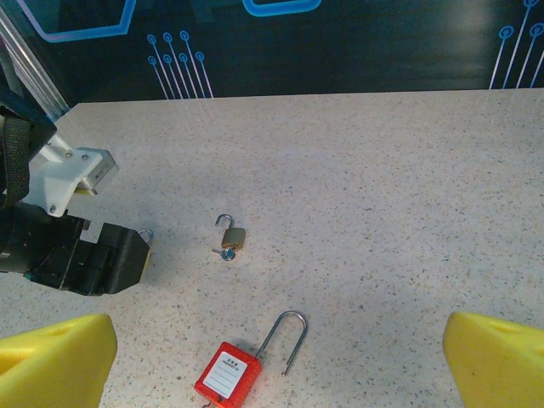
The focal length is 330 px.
Based on the image, should the gripper go left or right to retreat from the red padlock at 225,382?
right
Can you tell me whether moving the gripper 7.2 cm forward would bring its fingertips beyond the curved silver shackle at 284,314? True or false?
False
To head to the red padlock at 225,382, should the curved silver shackle at 284,314 move down or up in the image?
down
